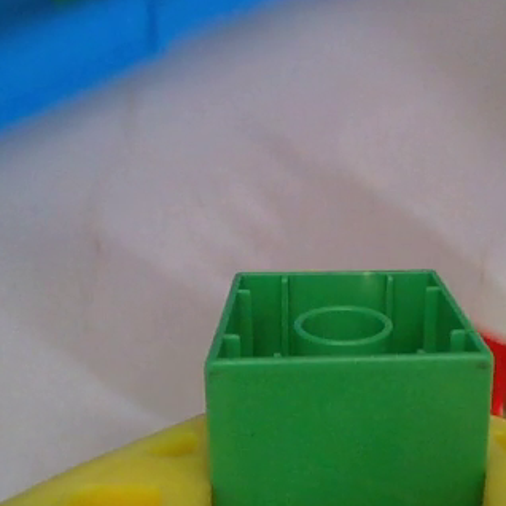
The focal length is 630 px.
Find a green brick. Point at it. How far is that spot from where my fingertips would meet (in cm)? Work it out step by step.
Where the fingertips would meet: at (348, 450), depth ≈ 9.4 cm
Green brick: at (349, 377), depth ≈ 6.7 cm
Ahead = object depth - fingertip depth = 6.7 - 9.4 = -2.7 cm
Right of the fingertips ≈ 0.0 cm
Down from the fingertips ≈ -1.8 cm
Distance = sqrt(ahead^2 + right^2 + down^2) = sqrt((-2.7)^2 + 0.0^2 + (-1.8)^2) = 3.2 cm
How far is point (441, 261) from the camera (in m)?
0.275
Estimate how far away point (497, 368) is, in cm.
25.7
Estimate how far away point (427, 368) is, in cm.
6.8
